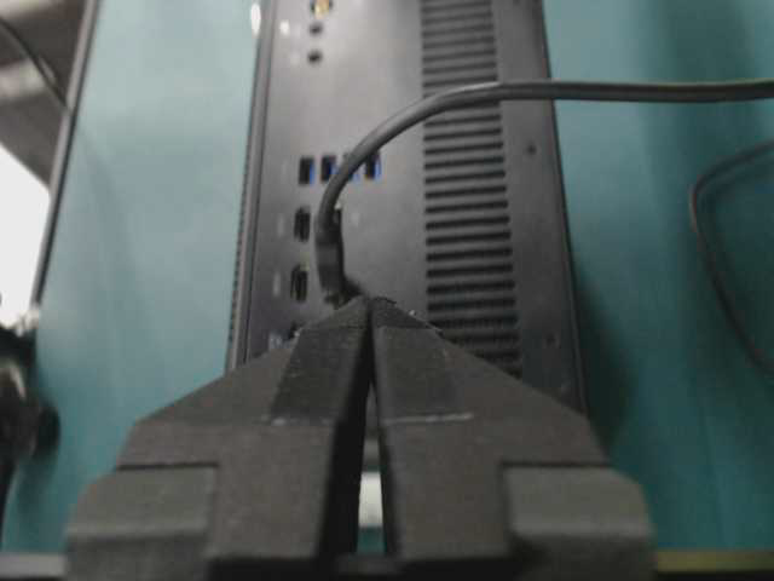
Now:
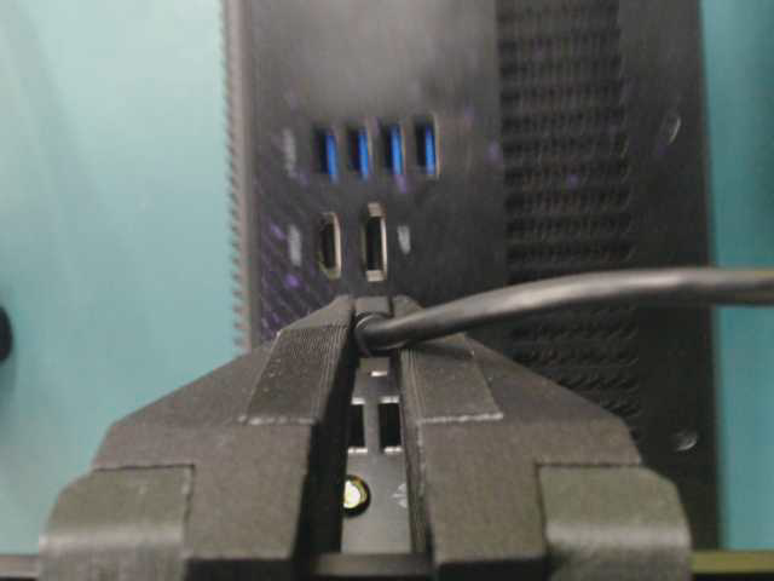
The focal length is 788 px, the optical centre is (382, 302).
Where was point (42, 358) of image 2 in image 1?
[79, 452]
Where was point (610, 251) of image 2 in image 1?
[497, 222]
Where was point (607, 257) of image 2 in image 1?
[495, 226]
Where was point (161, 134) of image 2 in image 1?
[206, 273]
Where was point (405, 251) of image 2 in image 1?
[357, 226]
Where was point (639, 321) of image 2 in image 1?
[517, 265]
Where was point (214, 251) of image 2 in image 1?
hidden
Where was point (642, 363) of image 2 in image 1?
[520, 293]
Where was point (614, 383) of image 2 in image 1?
[501, 307]
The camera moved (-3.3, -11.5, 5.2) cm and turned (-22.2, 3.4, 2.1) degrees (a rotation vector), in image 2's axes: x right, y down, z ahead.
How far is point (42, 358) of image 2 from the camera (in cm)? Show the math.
In image 1: (79, 452)
Lens distortion: small
With the camera's turn undone = (79, 452) rotated by (22.2, -3.4, -2.1) degrees = (24, 155)
Parallax in y = 155 − 358 = -203 px
Pixels from centre = 155 − 302 = -147 px
Depth = (focal length × move down − pixels from centre × move ahead) ÷ parallax = (788 × (-11.5) − (-147) × 5.2) ÷ (-203) = (-9062 − (-764.4)) ÷ (-203) = -8297.6 ÷ (-203) = 40.9 cm
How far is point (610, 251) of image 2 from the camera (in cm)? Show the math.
In image 1: (497, 222)
Lens distortion: small
With the camera's turn undone = (497, 222) rotated by (22.2, -3.4, -2.1) degrees = (451, -119)
Parallax in y = -119 − 251 = -370 px
Pixels from centre = -119 − 302 = -421 px
Depth = (focal length × move down − pixels from centre × move ahead) ÷ parallax = (788 × (-11.5) − (-421) × 5.2) ÷ (-370) = (-9062 − (-2189.2)) ÷ (-370) = -6872.8 ÷ (-370) = 18.6 cm
